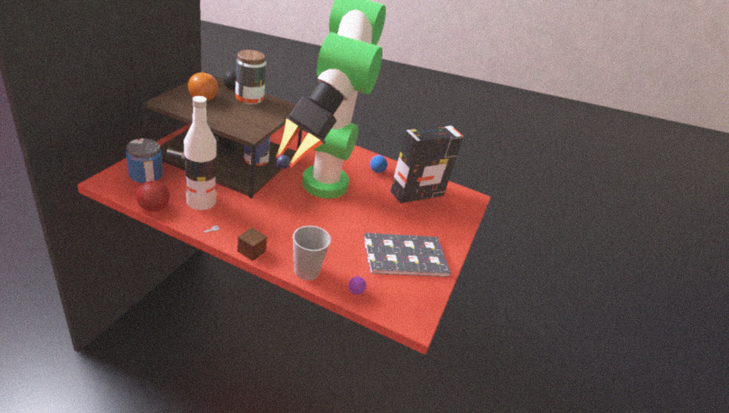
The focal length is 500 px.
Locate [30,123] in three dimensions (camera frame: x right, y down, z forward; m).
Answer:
(-0.865, -0.215, 1.298)

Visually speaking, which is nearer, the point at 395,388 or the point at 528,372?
the point at 395,388

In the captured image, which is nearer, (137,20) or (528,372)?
(137,20)

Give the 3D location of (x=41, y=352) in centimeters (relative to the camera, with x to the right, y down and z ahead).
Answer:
(-115.7, 52.2, 179.6)

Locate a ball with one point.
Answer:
[378, 163]

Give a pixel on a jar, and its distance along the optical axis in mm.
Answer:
(144, 160), 1324 mm

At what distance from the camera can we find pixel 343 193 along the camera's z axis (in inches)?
58.32

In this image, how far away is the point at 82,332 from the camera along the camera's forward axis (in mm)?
1802

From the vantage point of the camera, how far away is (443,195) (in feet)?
5.191

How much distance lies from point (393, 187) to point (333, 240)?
307 millimetres

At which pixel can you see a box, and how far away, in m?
[425,163], 1.454 m

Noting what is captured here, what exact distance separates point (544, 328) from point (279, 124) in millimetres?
1631

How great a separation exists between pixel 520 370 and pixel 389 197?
43.24 inches

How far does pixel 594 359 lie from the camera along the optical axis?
2239mm

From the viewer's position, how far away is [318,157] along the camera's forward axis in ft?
4.679

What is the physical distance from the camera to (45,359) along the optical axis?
177.7 cm

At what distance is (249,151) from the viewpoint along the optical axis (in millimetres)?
1473

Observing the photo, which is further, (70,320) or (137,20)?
(70,320)

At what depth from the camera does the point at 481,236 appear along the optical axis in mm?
2821

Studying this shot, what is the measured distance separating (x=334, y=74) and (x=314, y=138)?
0.144 m
